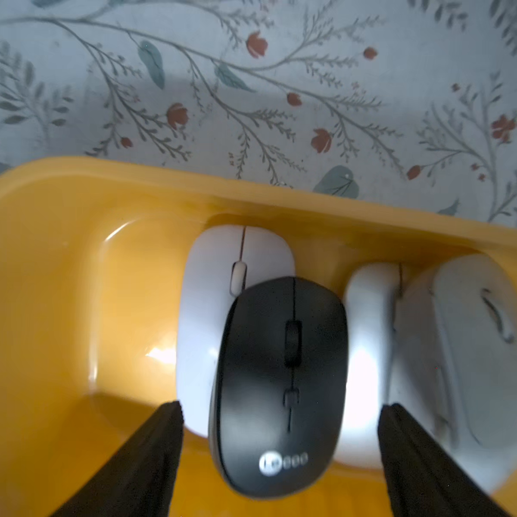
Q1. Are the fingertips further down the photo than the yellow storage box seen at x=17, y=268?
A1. yes

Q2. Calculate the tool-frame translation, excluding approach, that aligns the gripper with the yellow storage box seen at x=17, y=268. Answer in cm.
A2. left: 10.8 centimetres / up: 3.1 centimetres

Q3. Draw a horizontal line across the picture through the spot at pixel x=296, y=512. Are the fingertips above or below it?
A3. above

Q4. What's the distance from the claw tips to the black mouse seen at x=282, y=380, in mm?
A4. 19 millimetres

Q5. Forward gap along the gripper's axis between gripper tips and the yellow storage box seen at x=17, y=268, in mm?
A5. 38 millimetres

